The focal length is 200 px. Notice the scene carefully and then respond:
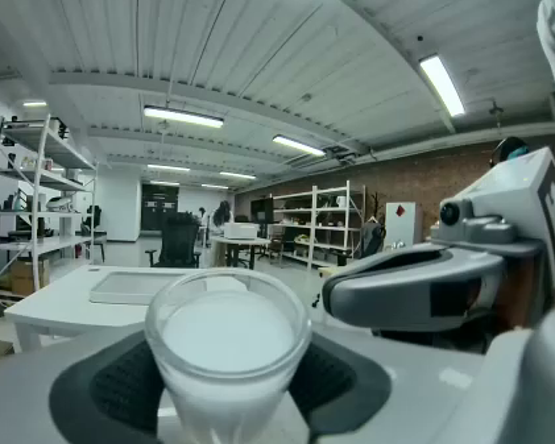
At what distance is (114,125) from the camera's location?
229.6 cm

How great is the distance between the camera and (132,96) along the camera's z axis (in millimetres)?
1729

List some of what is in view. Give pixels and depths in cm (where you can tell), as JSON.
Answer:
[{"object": "clear cup", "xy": [228, 347]}, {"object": "flat grey rectangular tray", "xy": [129, 283], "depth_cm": 43.9}]

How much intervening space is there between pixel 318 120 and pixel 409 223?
179.7 cm

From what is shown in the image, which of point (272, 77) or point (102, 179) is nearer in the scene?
point (272, 77)

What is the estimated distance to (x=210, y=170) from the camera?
4.319 m

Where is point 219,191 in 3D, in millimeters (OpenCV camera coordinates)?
(-1473, -798, 4932)

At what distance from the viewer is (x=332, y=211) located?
387.9 centimetres

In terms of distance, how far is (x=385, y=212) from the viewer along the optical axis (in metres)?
3.066

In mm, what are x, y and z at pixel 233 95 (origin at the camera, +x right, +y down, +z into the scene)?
(-438, -1471, 2037)

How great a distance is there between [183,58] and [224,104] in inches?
26.45

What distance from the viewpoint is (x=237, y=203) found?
5012 millimetres

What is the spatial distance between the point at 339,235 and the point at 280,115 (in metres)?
2.437

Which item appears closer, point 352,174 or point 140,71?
point 140,71

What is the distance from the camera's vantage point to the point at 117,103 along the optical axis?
1779mm

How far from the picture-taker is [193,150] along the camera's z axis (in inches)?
146.46

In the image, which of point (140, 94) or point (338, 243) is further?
point (338, 243)

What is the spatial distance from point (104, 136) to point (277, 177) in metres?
3.739
